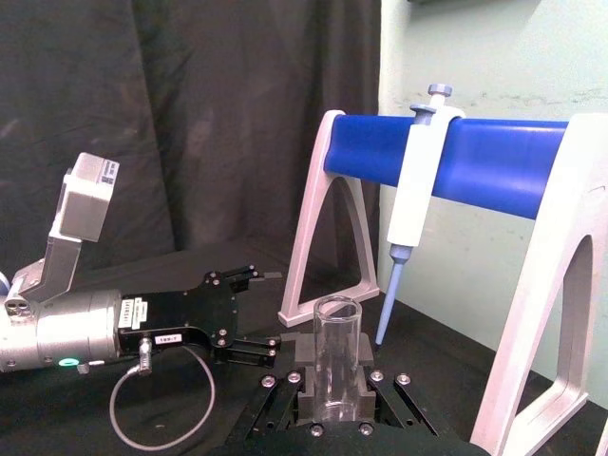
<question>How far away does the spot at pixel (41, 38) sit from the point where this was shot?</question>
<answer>536 mm.</answer>
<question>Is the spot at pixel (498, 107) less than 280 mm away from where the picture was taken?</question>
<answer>No.</answer>
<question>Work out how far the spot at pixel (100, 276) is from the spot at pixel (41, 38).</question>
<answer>378 mm.</answer>
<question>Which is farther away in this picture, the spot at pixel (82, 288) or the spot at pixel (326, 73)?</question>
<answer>The spot at pixel (326, 73).</answer>
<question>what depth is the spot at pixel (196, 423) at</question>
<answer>354 mm.</answer>
